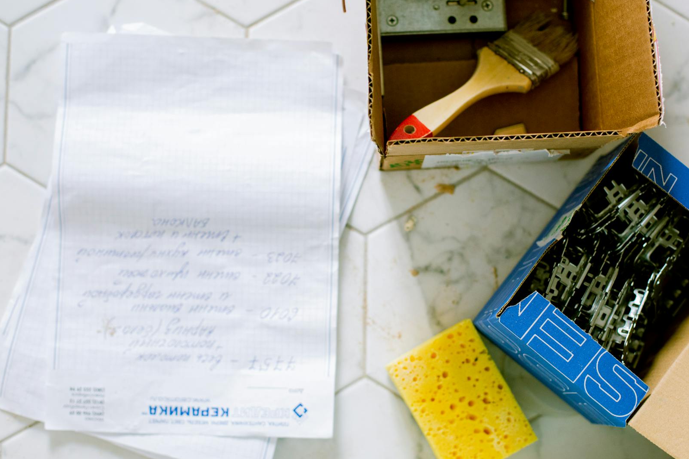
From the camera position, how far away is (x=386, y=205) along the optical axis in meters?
0.60

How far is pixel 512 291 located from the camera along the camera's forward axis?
47cm

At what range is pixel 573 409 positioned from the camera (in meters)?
0.57

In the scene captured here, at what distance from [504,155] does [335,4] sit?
0.81 ft

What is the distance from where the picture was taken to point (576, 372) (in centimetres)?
43

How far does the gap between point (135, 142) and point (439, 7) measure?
332mm

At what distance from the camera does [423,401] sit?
22.0 inches

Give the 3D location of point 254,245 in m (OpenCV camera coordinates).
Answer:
(-0.09, 0.02, 0.59)

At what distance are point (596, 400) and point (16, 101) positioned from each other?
2.06ft

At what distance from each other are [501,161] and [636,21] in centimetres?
18

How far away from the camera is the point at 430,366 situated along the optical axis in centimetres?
56

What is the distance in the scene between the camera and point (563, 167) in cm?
60

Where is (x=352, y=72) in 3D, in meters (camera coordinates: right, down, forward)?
(0.01, -0.16, 0.60)

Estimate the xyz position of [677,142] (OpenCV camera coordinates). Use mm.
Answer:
(352, -93, 589)

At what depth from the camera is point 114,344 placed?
59cm

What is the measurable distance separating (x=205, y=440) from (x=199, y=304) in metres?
0.14

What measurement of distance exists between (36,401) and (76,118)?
29 centimetres

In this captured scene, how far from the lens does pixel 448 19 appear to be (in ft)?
1.81
